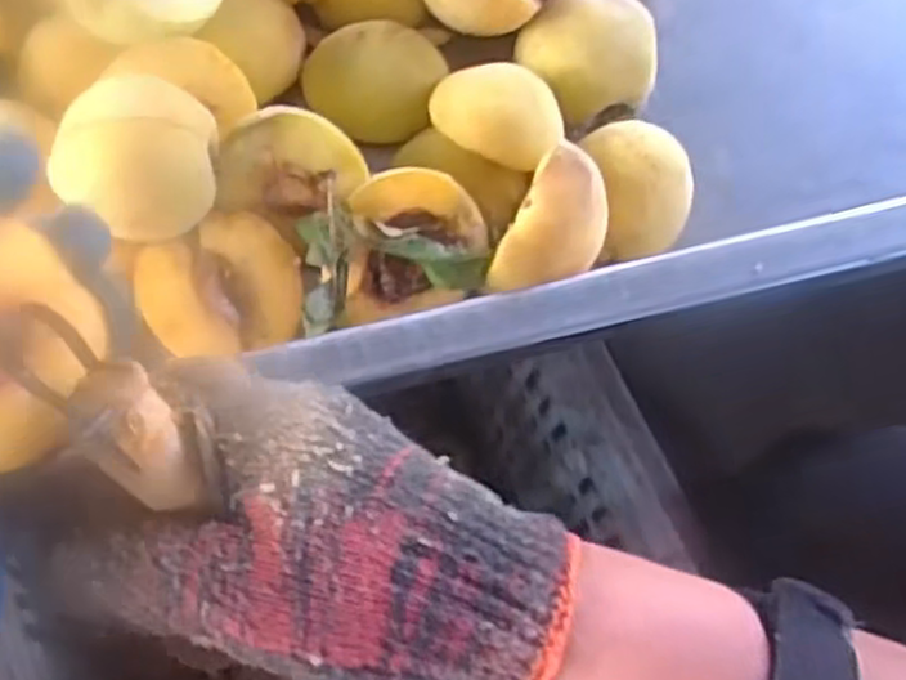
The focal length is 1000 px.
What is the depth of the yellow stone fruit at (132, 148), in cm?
36.8
